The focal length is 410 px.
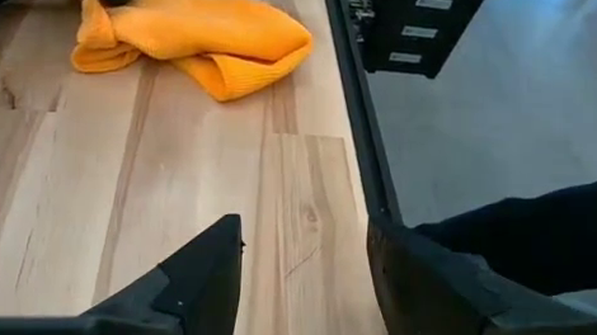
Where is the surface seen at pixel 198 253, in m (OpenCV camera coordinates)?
(-0.019, 0.017, 0.079)

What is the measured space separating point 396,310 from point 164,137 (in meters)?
0.190

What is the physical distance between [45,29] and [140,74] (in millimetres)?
81

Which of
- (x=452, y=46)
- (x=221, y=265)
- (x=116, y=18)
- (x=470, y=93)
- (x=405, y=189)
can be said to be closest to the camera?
(x=221, y=265)

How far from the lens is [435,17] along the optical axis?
52.6 centimetres

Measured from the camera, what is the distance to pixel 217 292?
7.6cm

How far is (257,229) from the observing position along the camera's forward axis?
0.721ft

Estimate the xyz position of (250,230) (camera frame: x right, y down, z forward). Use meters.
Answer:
(-0.026, 0.033, 0.218)

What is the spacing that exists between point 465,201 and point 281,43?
39.70 inches

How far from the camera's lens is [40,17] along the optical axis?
283mm

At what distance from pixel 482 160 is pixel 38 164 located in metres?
1.253

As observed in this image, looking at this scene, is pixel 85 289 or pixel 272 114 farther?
pixel 272 114

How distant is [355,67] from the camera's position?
1.029ft

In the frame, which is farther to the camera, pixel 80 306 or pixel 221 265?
pixel 80 306

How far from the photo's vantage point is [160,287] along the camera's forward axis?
6.4 cm

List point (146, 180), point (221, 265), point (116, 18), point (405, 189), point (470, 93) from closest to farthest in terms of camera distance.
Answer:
point (221, 265), point (146, 180), point (116, 18), point (405, 189), point (470, 93)

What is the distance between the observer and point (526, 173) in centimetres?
126.5

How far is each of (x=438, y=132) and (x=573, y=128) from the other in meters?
0.506

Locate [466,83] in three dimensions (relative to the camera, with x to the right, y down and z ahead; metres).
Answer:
(0.583, -0.295, 1.465)

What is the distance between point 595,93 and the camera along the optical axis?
1.577 m

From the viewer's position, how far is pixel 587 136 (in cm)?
141.9

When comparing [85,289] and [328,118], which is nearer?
[85,289]

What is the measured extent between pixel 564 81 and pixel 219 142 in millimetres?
1721
